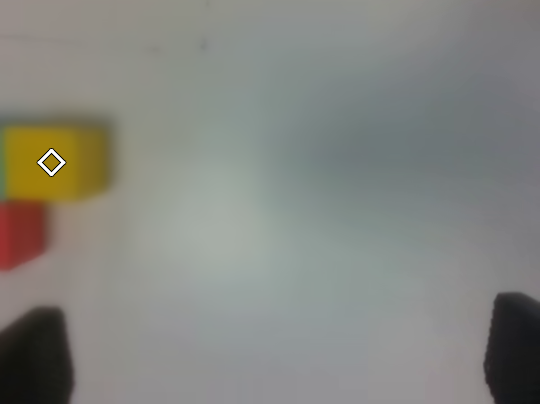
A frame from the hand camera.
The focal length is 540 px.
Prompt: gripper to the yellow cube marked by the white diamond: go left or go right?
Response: left

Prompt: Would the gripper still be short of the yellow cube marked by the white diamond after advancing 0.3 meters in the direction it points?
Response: no

